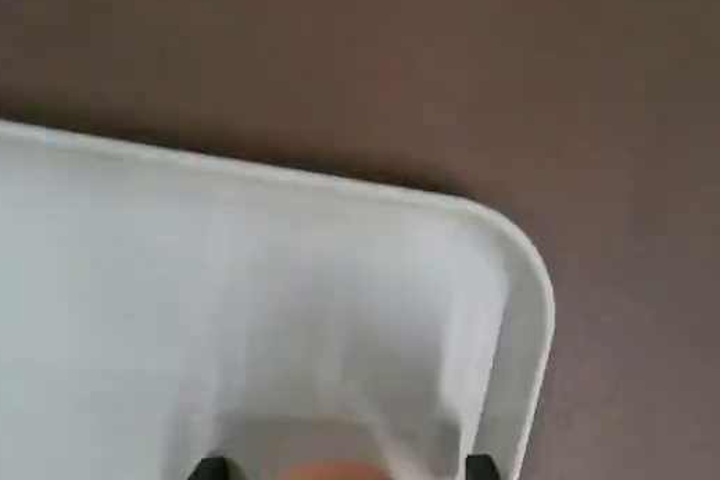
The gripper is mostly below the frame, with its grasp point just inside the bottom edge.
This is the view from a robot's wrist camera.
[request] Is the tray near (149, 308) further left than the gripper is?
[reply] Yes.
